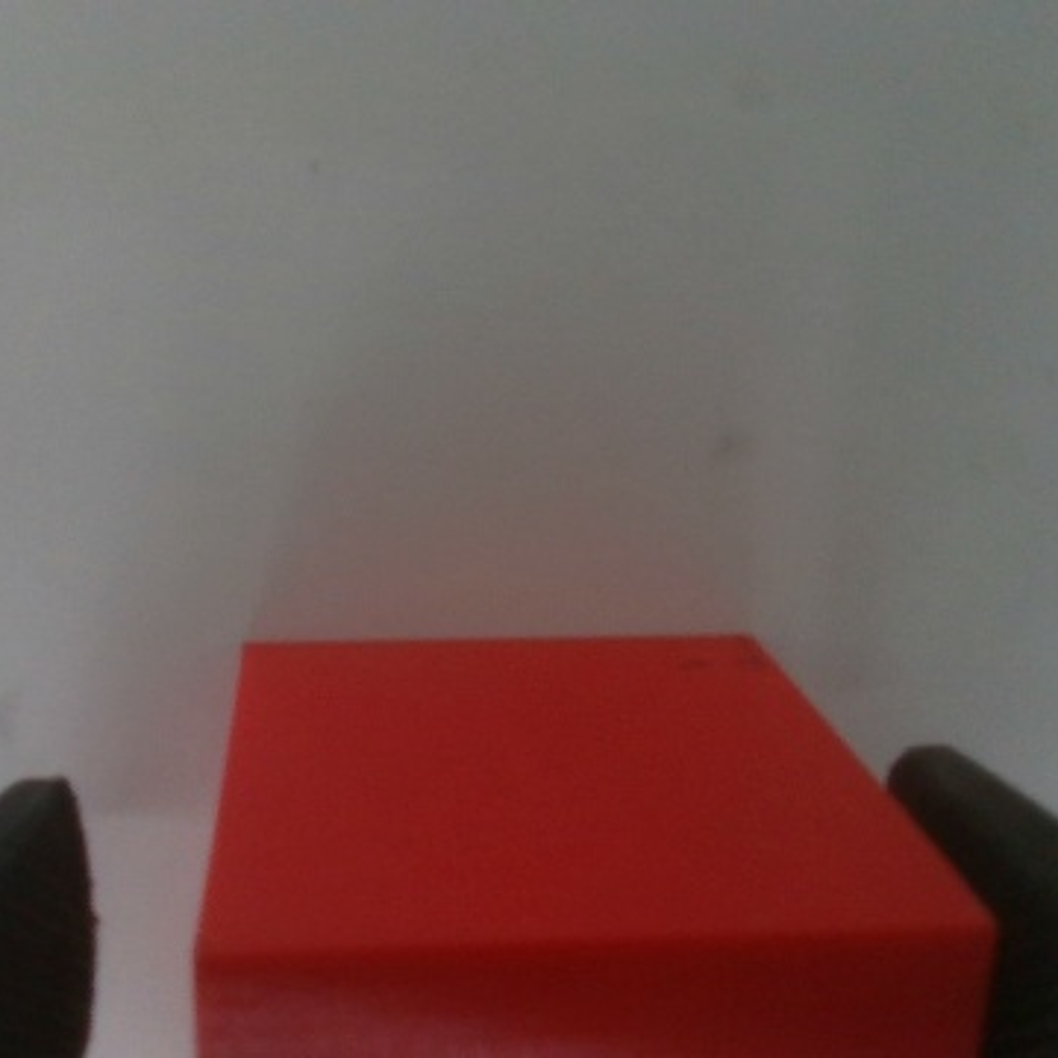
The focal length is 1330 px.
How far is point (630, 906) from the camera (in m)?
0.09
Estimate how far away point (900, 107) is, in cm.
12.8
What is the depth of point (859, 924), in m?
0.09
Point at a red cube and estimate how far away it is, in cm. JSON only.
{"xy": [580, 839], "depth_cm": 9.7}
